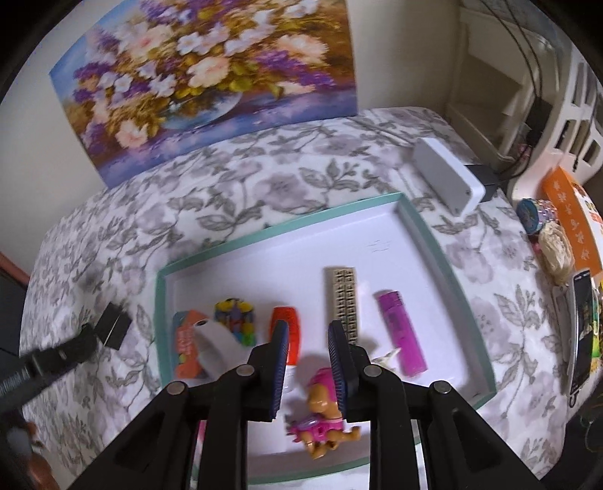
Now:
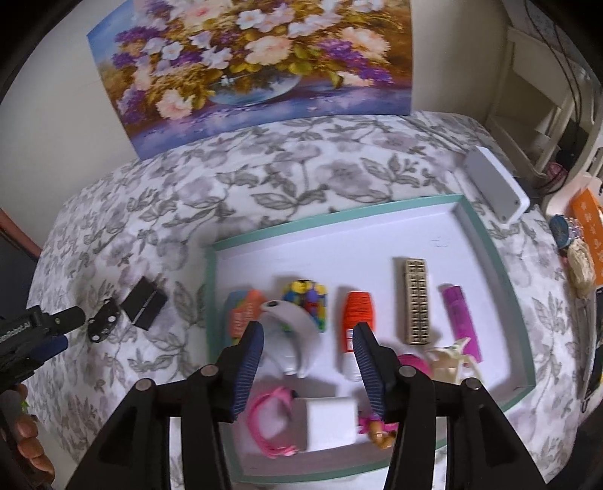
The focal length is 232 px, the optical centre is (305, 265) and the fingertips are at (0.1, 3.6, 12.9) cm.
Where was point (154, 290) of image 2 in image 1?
[119, 314]
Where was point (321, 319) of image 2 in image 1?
[246, 335]
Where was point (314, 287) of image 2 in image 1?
[237, 305]
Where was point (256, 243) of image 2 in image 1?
[196, 265]
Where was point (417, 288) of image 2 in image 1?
[344, 298]
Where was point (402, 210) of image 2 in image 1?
[335, 217]
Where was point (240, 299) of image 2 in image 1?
[182, 319]
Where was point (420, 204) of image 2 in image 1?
[354, 208]
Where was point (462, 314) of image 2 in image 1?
[400, 321]
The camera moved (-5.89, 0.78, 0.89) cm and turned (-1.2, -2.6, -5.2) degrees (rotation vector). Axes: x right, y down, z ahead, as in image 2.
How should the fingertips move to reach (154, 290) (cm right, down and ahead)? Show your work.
In image 1: (119, 314)
Lens distortion: too large to triangulate
Estimated depth ≈ 21.5 cm
Right of the camera ≈ -16.6 cm
Down from the camera ≈ 2.7 cm
From the fingertips = (right, down, depth) - fingertips = (-16.6, 2.7, 21.5) - (0.1, 3.6, 12.9) = (-16.7, -0.9, 8.6) cm
Would the fingertips close on that exact spot? no
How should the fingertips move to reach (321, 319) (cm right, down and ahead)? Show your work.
In image 1: (246, 335)
Lens distortion: small
With the camera's turn undone = (246, 335) rotated by (1.2, 2.6, 5.2) degrees = (252, 324)
Shift in x = 252 - 321 = -69 px
Pixels from centre = 252 - 305 = -53 px
Depth = (focal length · move right - pixels from centre · move ahead) / shift = (232 · (-5.89) - (-53) · 0.89) / (-69) = (-1366.48 - (-47.17)) / (-69) = -1319.31 / (-69) = 19.1 cm
Right of the camera = (x - centre x) · depth / focal length = (321 - 305) · 19.1 / 232 = 1.3 cm
Down from the camera = (y - centre y) · depth / focal length = (319 - 265) · 19.1 / 232 = 4.4 cm
From the fingertips = (right, down, depth) - fingertips = (1.3, 4.4, 19.1) - (0.1, 3.6, 12.9) = (1.2, 0.8, 6.2) cm
Would the fingertips close on that exact spot? no
